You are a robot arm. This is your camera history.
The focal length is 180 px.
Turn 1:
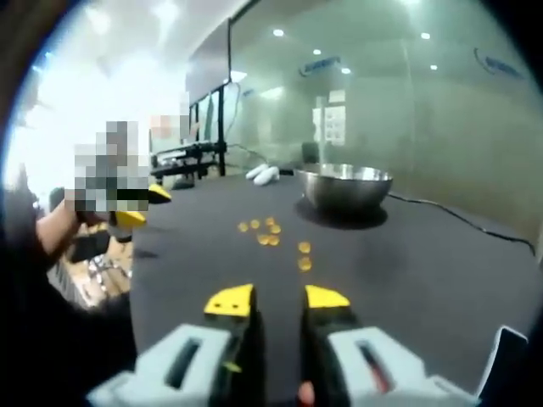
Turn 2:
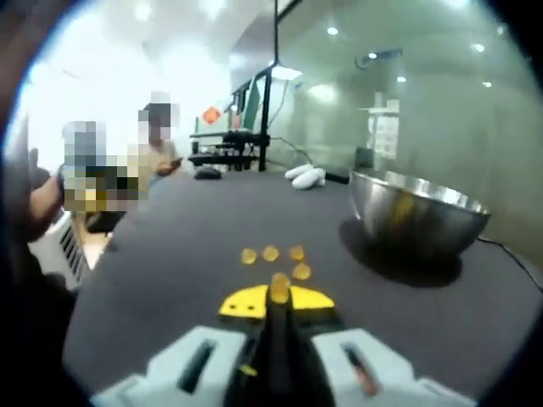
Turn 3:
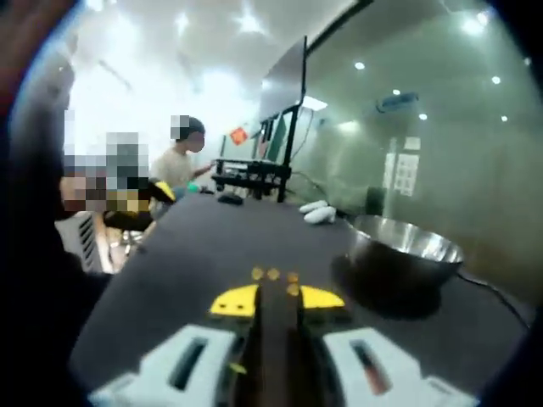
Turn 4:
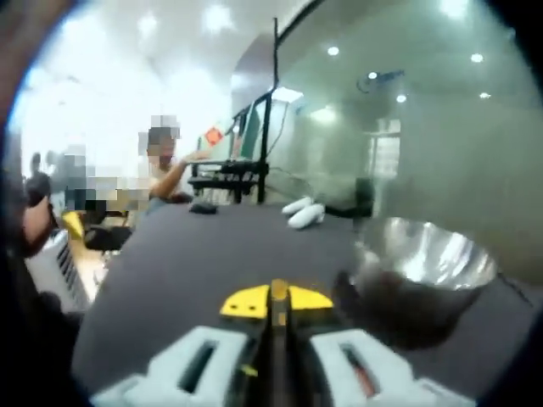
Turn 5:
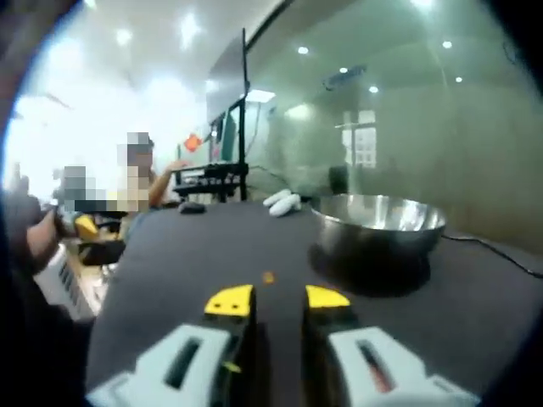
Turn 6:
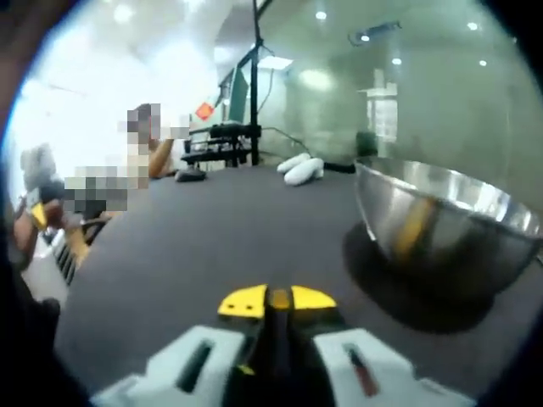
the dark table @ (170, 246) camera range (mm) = 175
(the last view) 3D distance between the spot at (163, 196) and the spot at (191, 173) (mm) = 131
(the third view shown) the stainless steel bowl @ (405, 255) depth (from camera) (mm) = 135
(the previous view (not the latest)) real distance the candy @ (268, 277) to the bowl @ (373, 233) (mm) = 144
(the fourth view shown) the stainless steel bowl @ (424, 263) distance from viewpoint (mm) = 179
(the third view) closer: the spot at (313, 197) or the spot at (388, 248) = spot at (388, 248)
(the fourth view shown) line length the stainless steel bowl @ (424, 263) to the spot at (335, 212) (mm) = 444
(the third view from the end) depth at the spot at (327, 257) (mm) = 309
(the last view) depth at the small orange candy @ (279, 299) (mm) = 115
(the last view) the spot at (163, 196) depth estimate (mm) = 351
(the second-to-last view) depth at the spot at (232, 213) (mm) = 563
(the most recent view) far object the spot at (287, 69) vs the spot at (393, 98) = spot at (287, 69)
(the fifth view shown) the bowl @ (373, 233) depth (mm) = 143
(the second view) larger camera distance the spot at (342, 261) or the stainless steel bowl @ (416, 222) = spot at (342, 261)
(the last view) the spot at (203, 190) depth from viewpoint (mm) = 379
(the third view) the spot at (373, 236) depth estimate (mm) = 286
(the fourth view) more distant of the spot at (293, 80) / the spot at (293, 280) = spot at (293, 80)
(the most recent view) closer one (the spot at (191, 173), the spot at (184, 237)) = spot at (184, 237)
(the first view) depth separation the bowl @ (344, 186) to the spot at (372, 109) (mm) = 267
